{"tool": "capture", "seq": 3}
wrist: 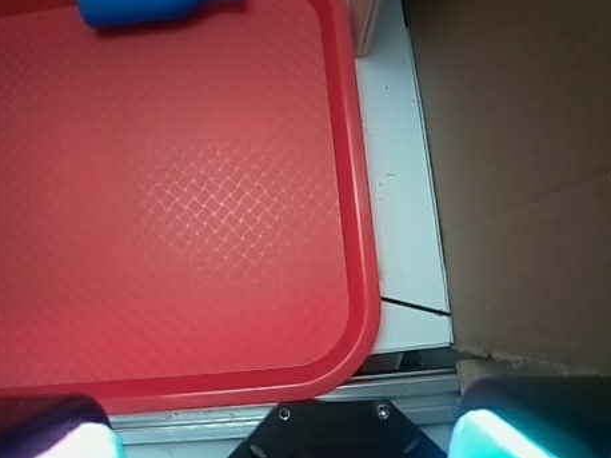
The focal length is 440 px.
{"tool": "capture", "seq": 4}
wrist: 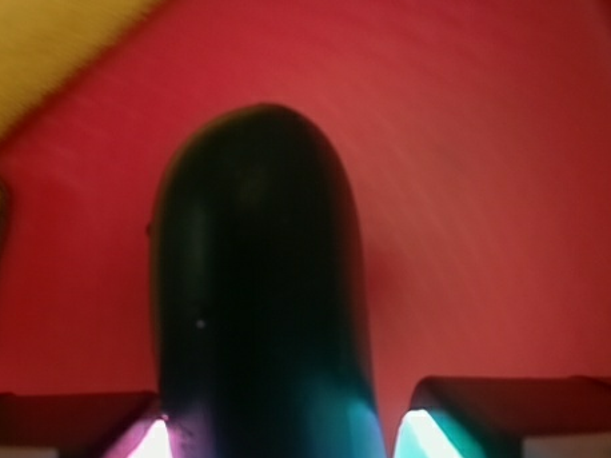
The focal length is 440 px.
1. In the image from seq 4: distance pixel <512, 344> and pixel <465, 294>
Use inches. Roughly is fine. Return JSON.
{"value_in": 1}
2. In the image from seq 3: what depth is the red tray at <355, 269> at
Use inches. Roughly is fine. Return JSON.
{"value_in": 12}
